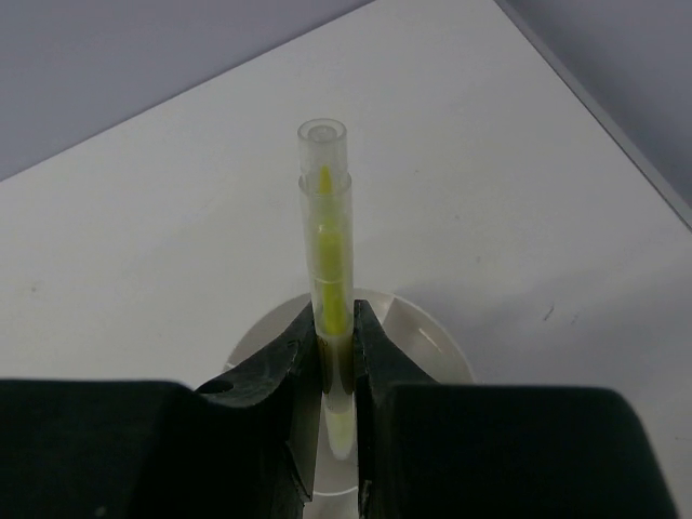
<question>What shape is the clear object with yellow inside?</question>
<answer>It is long and thin, like a pen or tube.</answer>
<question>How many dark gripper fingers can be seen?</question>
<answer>Two fingers</answer>
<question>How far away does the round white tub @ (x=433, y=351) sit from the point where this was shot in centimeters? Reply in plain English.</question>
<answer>The camera is 23 centimeters from the round white tub @ (x=433, y=351).</answer>
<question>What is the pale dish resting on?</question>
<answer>The dish is resting on a white tabletop.</answer>
